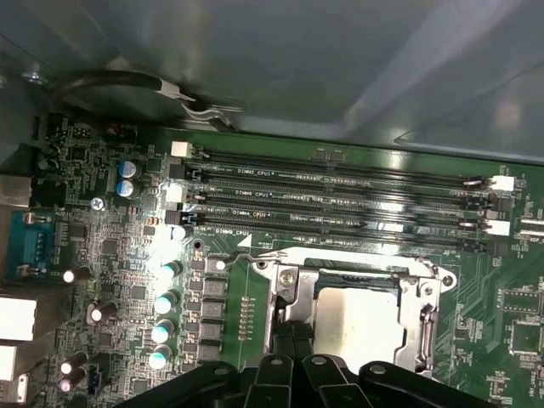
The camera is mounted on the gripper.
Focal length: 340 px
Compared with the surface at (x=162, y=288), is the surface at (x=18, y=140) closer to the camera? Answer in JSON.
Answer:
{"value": true}
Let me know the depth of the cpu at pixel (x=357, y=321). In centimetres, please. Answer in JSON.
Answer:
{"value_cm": 16.2}
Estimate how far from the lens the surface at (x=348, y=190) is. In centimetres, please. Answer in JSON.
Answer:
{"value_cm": 16.8}
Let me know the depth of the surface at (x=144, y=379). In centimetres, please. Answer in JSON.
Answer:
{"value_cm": 16.7}
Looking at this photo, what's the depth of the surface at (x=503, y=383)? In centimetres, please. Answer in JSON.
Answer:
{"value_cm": 17.4}
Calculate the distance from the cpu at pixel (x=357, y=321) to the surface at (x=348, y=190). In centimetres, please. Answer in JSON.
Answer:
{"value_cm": 6.4}
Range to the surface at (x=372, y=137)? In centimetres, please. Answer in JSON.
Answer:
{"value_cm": 15.8}
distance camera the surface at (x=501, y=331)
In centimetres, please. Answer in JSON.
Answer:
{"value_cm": 17.4}
